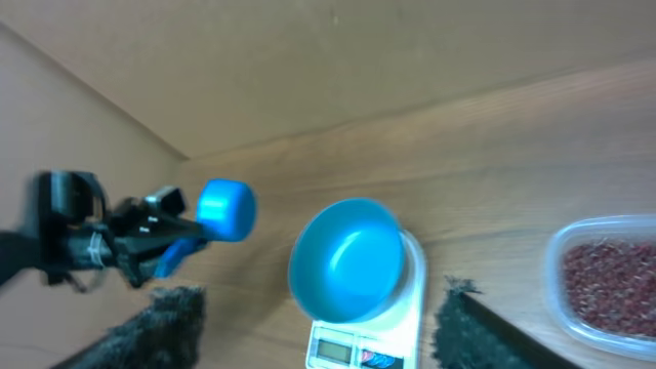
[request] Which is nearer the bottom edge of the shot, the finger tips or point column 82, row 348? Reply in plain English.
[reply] Point column 82, row 348 is nearer the bottom of the shot than the finger tips.
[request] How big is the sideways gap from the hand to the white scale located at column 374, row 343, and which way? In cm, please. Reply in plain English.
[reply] Measured left/right from the fingertips, the white scale located at column 374, row 343 sits 6.3 cm to the right.
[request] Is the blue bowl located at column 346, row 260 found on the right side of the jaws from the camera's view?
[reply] Yes.
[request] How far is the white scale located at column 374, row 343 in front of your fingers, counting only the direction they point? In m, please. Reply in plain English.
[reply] The fingertips would come level with the white scale located at column 374, row 343 after a forward move of 0.236 m.
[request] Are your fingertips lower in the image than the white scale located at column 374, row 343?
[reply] No.
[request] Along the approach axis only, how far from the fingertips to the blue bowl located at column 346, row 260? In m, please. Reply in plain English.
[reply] The along-axis distance from the fingertips to the blue bowl located at column 346, row 260 works out to 0.335 m.
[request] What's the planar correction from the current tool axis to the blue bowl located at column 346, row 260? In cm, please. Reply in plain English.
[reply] The sideways and vertical offset from the gripper's axis to the blue bowl located at column 346, row 260 is 3.0 cm to the right and 24.2 cm down.
